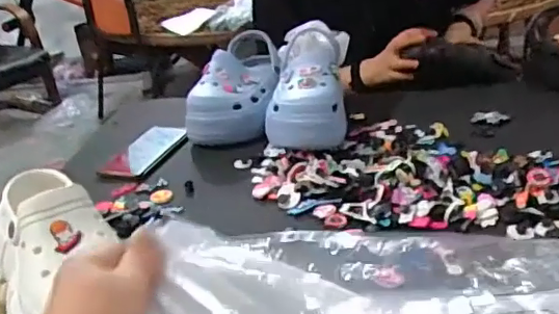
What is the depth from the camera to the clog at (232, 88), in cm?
93.9
